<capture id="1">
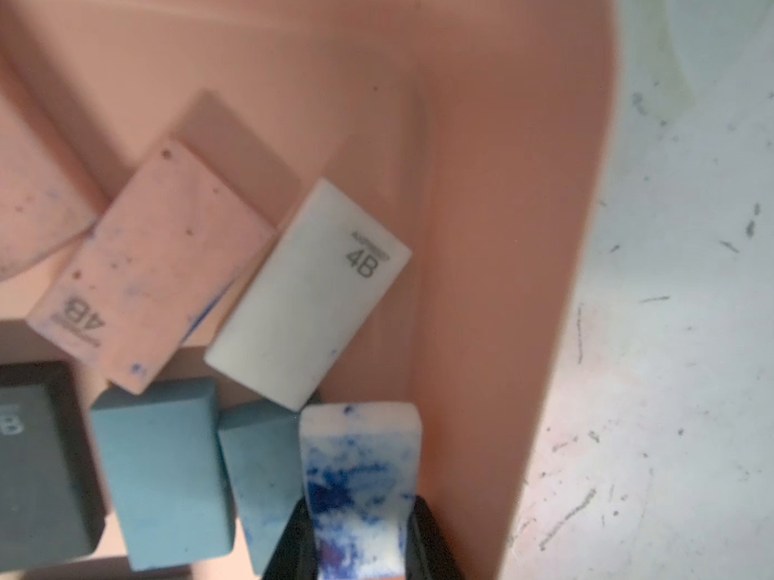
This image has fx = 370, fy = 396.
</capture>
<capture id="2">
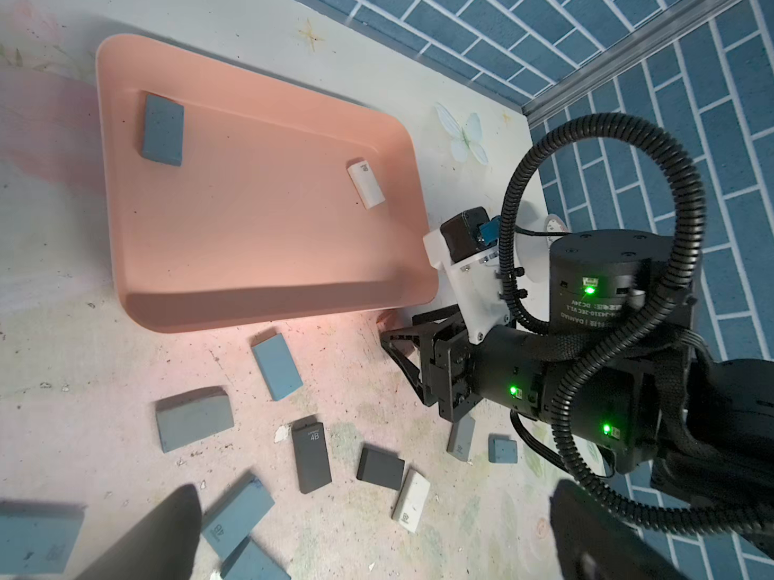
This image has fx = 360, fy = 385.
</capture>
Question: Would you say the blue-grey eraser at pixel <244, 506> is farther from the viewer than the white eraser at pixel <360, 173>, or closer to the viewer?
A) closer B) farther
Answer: A) closer

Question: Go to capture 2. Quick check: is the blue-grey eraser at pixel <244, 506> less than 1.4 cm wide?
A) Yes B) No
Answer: B) No

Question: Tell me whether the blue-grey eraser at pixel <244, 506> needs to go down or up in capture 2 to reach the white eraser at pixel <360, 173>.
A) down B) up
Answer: B) up

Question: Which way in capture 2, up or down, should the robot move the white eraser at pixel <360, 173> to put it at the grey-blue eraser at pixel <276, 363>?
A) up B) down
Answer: B) down

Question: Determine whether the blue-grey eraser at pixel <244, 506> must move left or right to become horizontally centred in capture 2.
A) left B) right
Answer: B) right

